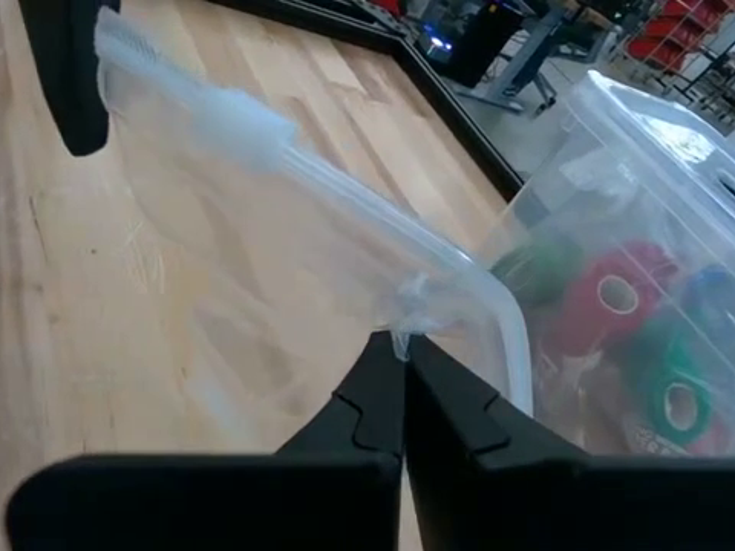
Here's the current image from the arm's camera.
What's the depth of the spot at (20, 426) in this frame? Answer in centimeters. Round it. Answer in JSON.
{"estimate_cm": 17}

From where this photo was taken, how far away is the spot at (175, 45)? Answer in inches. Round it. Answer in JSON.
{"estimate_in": 15}

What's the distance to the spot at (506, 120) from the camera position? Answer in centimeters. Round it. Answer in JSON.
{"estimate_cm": 323}

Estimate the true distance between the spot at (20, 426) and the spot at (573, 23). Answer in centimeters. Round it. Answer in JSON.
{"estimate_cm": 359}

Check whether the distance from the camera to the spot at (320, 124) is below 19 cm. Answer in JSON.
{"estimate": false}

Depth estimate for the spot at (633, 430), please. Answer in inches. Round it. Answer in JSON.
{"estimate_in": 11}

